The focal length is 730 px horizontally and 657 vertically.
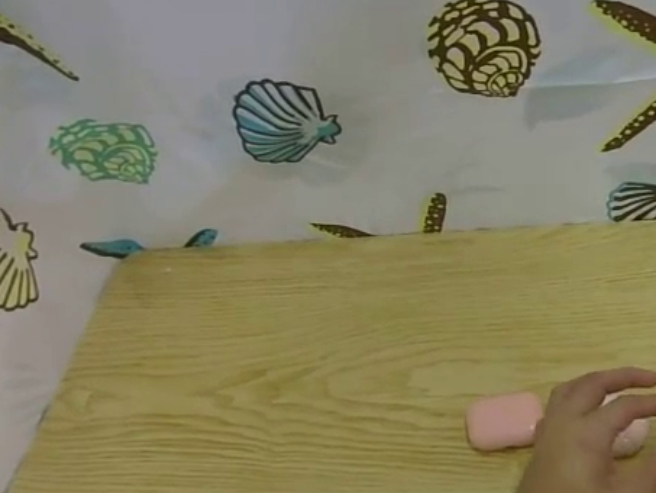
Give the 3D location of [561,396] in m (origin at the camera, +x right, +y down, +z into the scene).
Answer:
(0.143, 0.103, 0.435)

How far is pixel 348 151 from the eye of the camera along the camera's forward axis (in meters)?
0.625

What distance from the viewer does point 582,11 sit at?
47.0cm

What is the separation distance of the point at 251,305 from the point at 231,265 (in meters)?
0.068

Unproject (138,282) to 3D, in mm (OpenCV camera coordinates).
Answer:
(-178, 38, 774)

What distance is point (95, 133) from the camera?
2.147 feet

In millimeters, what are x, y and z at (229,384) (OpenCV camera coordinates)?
(-80, 130, 660)

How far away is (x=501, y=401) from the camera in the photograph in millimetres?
546

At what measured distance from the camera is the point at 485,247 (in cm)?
67.8

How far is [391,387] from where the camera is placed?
2.000ft

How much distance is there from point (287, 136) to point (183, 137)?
0.095 metres

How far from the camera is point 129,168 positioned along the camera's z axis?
2.296 feet

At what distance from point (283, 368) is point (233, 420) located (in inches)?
2.32

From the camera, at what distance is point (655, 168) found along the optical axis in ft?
1.901

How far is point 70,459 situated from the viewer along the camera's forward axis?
2.175ft

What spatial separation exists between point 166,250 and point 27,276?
0.478 ft
